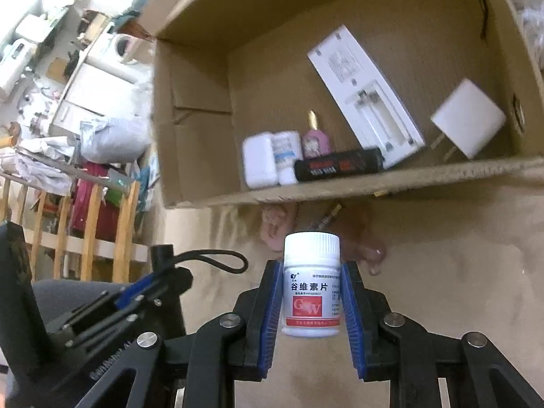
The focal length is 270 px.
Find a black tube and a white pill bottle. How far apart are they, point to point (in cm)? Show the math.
Black tube: at (337, 166), depth ≈ 20.9 cm
White pill bottle: at (312, 288), depth ≈ 10.4 cm
Offset across the image ≈ 6.4 cm
Depth offset = 20.9 − 10.4 = 10.5 cm
Distance = √(offset across the image² + depth offset²) = √(6.4² + 10.5²) = 12.3 cm
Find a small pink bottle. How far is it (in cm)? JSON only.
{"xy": [317, 143], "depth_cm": 23.4}
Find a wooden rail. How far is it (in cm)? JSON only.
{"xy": [92, 230], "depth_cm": 123.7}
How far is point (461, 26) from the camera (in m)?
0.162
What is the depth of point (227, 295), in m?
0.271
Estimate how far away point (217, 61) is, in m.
0.284
